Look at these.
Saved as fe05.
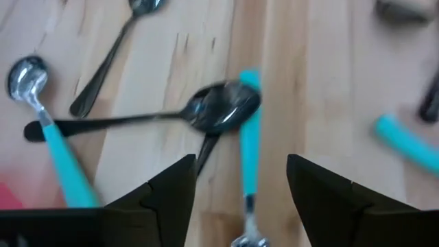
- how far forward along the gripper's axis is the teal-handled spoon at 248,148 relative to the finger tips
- 73mm.
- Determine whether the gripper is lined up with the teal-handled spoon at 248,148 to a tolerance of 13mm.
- No.
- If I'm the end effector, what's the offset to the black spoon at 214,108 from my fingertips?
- Left 16mm, up 6mm and forward 78mm.
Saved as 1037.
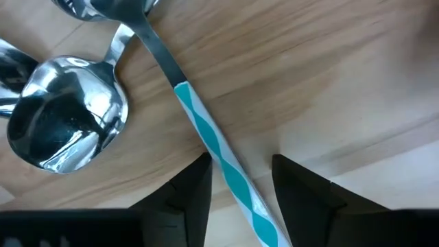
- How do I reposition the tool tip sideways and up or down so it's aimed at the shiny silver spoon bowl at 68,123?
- Left 73mm and up 25mm.
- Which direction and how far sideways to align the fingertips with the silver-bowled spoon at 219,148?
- Left 11mm.
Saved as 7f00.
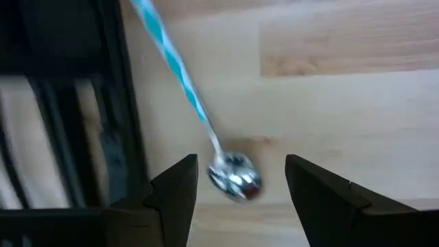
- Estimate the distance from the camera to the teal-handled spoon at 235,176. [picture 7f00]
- 172mm.
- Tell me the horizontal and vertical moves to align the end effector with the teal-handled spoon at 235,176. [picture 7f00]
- Left 0mm and down 40mm.
